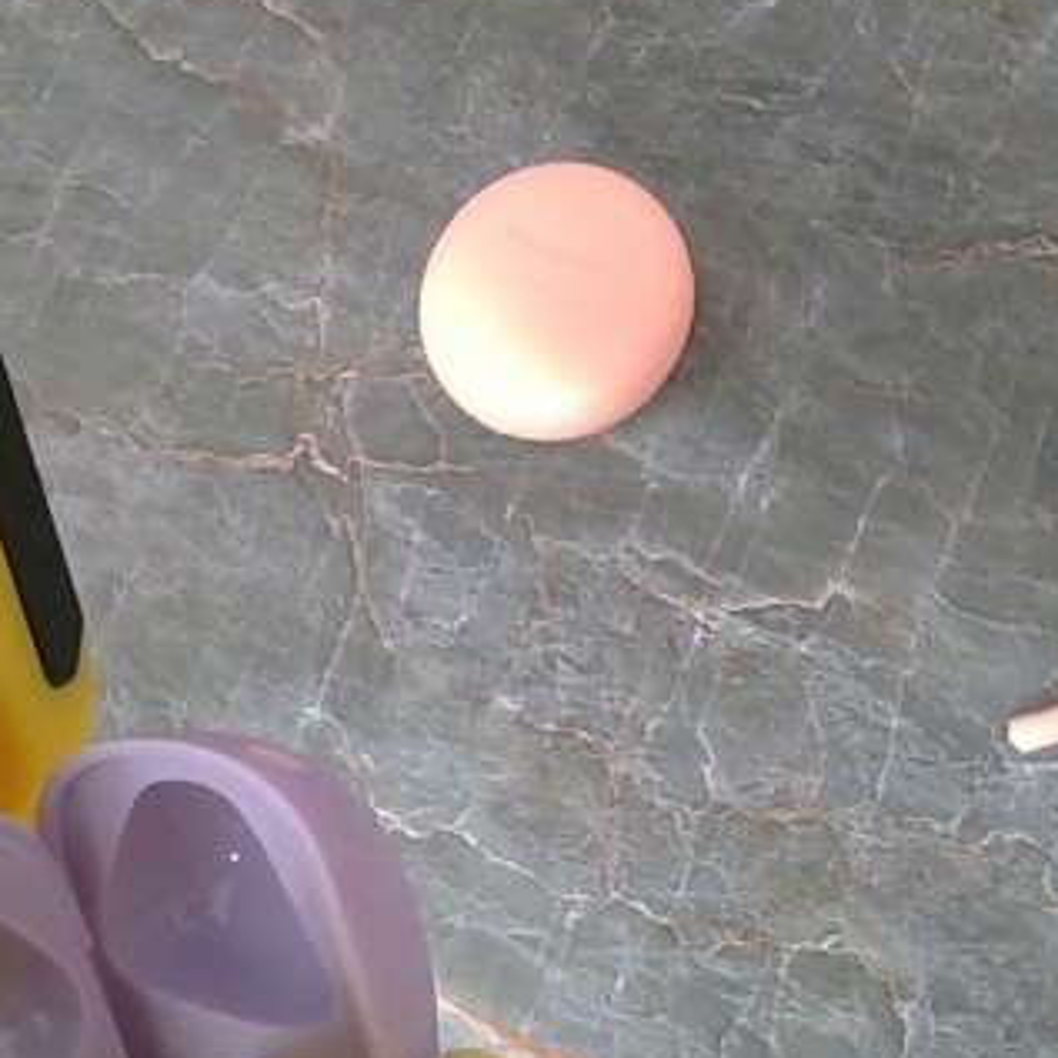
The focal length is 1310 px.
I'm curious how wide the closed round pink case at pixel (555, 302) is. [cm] 4.9 cm
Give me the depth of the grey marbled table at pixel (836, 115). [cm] 23.3 cm
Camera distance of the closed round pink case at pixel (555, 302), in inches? 8.9 in
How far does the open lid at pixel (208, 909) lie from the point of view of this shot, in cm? 8.3 cm
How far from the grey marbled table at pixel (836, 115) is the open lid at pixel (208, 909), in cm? 20.6 cm
